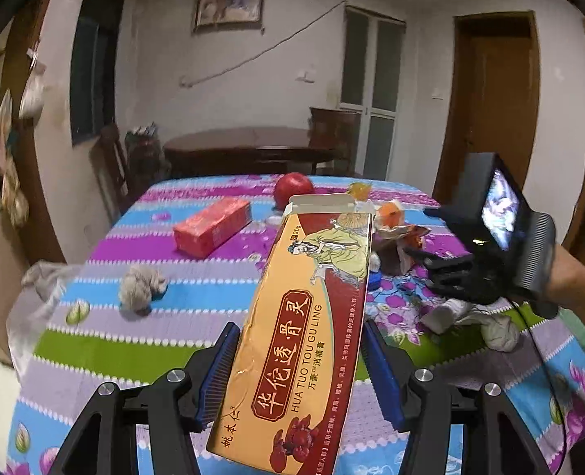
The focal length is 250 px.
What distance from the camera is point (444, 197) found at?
200.5cm

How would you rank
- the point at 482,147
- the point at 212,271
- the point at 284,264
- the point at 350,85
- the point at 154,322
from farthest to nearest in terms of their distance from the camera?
the point at 350,85 → the point at 482,147 → the point at 212,271 → the point at 154,322 → the point at 284,264

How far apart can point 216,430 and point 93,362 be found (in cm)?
20.4

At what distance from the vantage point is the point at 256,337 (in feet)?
0.351

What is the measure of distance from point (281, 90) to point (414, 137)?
1391 millimetres

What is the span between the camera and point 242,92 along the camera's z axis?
6.411 ft

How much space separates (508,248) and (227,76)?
7.770ft

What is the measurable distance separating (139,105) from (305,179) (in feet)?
7.516

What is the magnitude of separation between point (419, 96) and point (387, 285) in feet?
8.436

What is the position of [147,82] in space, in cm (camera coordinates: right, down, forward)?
(-133.9, -147.0, 171.9)

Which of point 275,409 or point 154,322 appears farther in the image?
point 154,322

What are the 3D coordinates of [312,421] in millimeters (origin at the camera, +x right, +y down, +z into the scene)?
(7, 69, 77)

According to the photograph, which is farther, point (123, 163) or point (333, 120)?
point (333, 120)

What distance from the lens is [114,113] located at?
1.657m

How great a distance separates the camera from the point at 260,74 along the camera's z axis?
1.900 metres

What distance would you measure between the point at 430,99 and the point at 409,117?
0.352m

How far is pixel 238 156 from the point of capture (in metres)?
1.116

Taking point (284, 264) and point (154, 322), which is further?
point (154, 322)

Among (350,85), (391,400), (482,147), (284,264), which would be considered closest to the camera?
(391,400)

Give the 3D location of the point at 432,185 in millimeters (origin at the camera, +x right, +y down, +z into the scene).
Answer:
(1282, -511, 2051)

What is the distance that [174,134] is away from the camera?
202.3 cm

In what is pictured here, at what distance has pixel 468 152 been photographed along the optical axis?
5.725 feet

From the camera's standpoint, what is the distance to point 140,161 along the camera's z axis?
178.1cm
